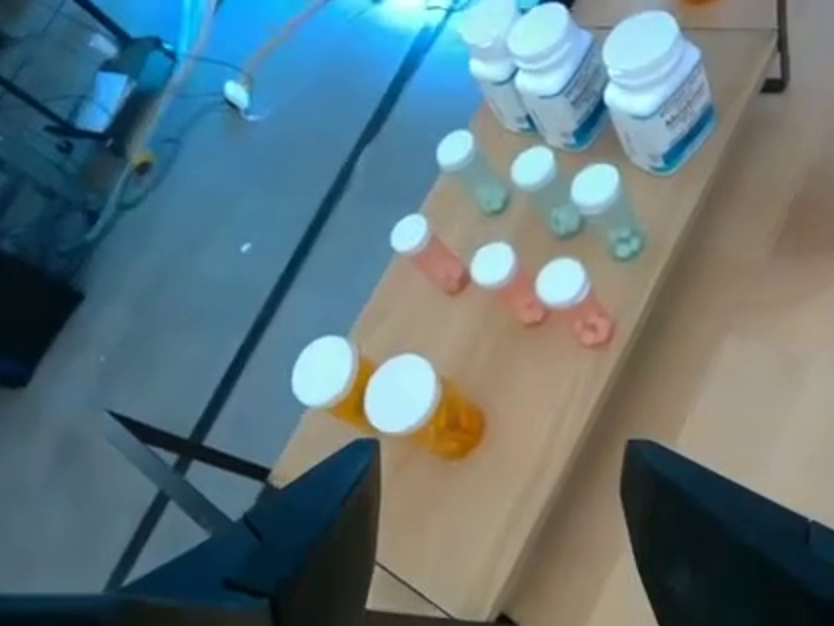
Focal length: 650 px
From the viewpoint of someone standing in front of the camera but facing away from the lens, on which side, right or left, does the small medicine bottle at (417, 407) sit relative to the white bottle at (661, 103)? Left.
If this shot were printed on clear film and looked at from the front, would the white bottle at (661, 103) appear on the left or right of the small medicine bottle at (417, 407)? Right.
For a loop over y counting up from 0 in top-left-origin pixel coordinates, which is reached first, the small medicine bottle at (417, 407) or the white bottle at (661, 103)? The white bottle.
